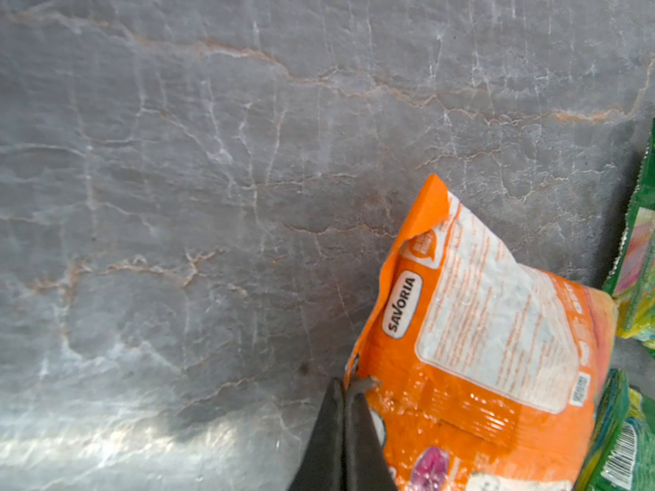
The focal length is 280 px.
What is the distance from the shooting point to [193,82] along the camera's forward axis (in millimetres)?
89

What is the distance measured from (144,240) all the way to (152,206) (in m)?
0.010

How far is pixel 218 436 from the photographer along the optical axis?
10.3cm

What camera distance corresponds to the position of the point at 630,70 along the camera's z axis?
16.0cm

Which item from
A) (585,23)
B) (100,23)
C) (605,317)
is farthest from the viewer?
(585,23)

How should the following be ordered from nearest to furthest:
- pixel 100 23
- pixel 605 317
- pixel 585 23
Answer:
1. pixel 100 23
2. pixel 605 317
3. pixel 585 23

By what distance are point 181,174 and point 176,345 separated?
0.172 feet

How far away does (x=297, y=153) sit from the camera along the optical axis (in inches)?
3.99

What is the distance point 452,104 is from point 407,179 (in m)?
0.040

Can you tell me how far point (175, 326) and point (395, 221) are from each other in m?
0.089

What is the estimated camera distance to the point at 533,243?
14.6cm

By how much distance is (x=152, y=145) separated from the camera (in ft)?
0.287

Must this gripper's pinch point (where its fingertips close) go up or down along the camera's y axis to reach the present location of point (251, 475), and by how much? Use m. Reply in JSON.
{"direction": "down", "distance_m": 0.033}

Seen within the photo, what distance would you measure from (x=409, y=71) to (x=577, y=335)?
0.115 metres

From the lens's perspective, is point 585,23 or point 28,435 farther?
point 585,23

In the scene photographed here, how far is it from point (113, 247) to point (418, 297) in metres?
0.093

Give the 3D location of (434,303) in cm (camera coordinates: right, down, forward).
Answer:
(3.4, 1.7, 8.5)

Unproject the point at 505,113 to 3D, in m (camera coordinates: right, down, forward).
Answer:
(0.089, -0.062, 0.131)

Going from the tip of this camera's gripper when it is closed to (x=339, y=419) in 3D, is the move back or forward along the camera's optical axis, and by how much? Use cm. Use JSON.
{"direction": "back", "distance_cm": 2.0}

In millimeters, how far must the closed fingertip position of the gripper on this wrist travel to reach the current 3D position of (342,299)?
32

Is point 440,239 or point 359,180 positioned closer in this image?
point 440,239

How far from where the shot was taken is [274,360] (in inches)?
4.19

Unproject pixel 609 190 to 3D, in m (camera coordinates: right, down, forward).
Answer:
(0.179, -0.032, 0.164)

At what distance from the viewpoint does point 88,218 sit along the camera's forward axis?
8.5 cm

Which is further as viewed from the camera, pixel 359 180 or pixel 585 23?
pixel 585 23

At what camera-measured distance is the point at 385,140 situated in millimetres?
112

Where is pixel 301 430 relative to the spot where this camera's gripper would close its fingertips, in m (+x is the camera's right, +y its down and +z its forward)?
(-0.015, 0.021, 0.017)
